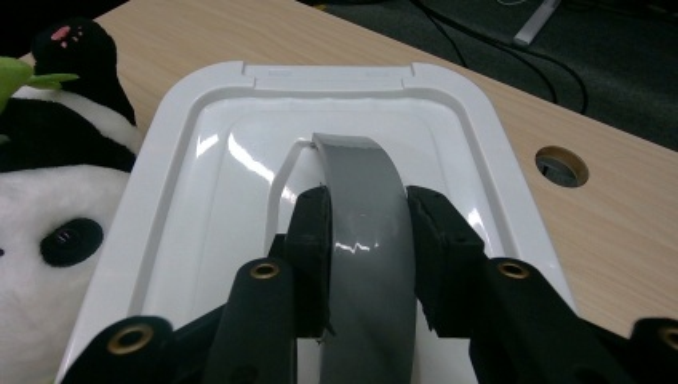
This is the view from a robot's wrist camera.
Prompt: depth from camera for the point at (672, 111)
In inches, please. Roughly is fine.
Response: around 52 in

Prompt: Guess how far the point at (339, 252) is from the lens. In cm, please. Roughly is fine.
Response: around 9 cm

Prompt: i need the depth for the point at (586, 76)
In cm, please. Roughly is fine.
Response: around 141 cm

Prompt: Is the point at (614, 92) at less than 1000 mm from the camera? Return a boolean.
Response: false

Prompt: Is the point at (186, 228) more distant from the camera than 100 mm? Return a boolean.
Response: true

